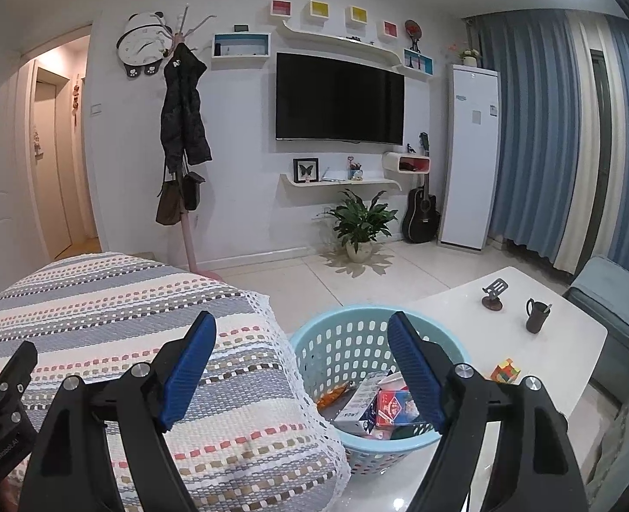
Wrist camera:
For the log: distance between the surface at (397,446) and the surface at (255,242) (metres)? Roughly 1.856m in a straight line.
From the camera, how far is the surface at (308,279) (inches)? The camera is 72.6in from the surface at (308,279).
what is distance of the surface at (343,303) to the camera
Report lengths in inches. That's 62.7in.
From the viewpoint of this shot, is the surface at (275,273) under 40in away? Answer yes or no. No.
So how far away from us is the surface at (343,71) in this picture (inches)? 64.2in.
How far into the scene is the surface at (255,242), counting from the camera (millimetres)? That's 1967mm.
